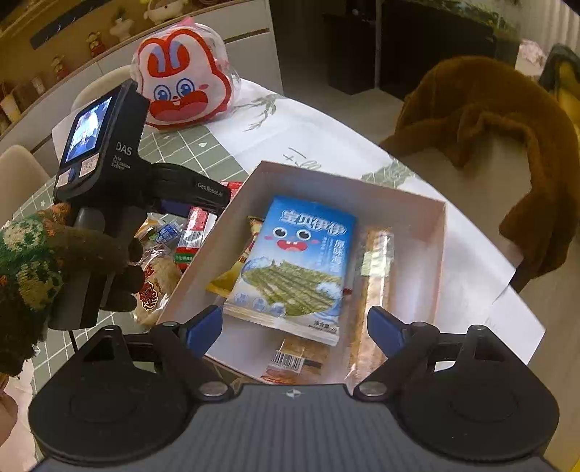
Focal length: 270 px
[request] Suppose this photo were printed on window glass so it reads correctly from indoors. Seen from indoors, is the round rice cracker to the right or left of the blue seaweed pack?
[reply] left
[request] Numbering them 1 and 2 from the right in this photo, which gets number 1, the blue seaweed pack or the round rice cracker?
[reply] the blue seaweed pack
